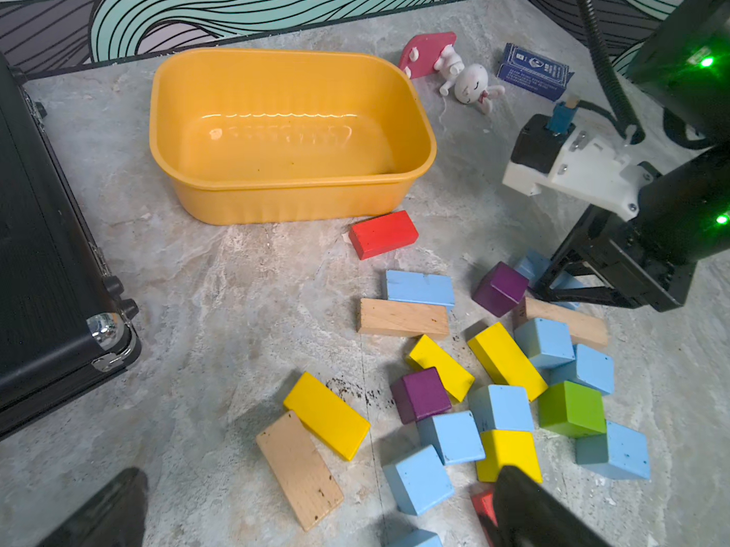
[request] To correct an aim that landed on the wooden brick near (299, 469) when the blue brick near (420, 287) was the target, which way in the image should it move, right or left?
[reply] right
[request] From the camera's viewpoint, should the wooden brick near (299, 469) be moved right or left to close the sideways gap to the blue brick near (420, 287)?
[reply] right
